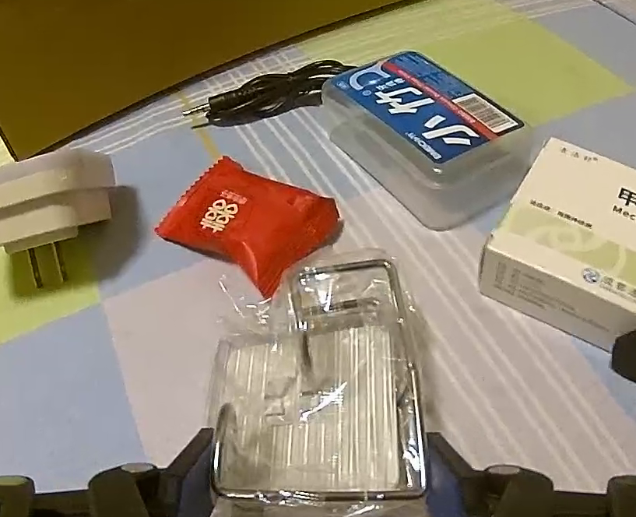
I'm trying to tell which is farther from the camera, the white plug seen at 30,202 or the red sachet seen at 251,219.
The red sachet
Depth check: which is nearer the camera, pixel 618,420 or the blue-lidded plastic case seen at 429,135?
Pixel 618,420
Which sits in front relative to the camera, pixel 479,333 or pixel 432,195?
Pixel 479,333
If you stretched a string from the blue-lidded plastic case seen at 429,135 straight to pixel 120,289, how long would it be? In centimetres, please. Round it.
13 centimetres
